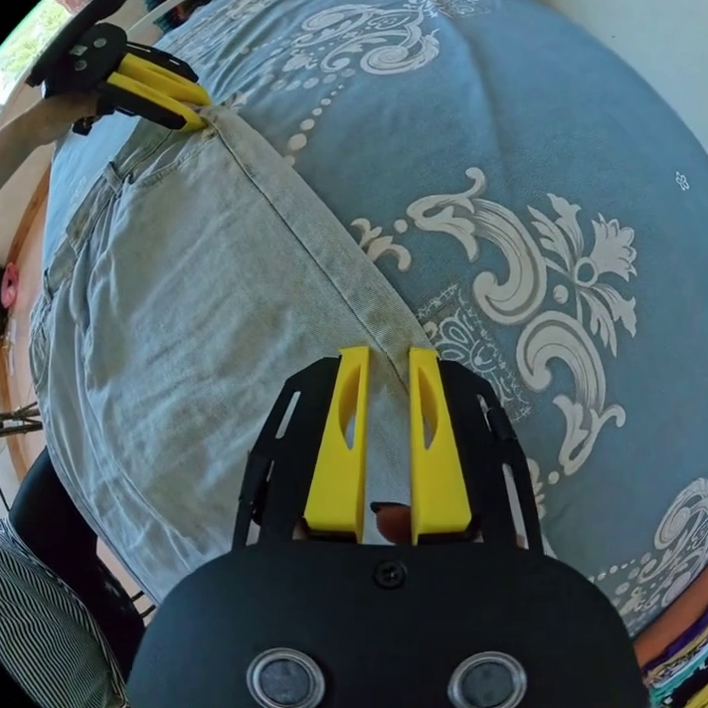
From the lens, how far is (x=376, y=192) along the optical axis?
275 mm

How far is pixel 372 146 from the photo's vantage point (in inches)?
10.85

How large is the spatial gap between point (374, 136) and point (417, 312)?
0.22 meters

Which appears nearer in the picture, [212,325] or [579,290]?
[579,290]

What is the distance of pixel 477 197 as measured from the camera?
24.9cm

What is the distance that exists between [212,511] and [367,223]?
38.1cm

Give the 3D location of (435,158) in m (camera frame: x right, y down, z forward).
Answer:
(0.084, -0.219, 0.259)

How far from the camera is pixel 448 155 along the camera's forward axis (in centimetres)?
25.5

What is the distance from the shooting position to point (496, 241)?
0.25 meters

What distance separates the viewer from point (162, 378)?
30.5 cm

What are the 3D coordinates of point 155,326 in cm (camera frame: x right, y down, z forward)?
(-25.7, -3.5, 31.4)

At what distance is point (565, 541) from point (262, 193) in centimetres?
56.5

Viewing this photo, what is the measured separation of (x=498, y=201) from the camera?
24.4 centimetres

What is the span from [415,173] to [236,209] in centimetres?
21.4

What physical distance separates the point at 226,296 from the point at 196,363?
8.5 cm

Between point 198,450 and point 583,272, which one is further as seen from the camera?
point 198,450

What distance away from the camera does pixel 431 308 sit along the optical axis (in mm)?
263

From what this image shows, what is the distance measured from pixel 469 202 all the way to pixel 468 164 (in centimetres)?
5.1

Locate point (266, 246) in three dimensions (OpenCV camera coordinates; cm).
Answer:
(-10.0, -12.1, 29.8)

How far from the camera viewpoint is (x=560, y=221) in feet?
0.75
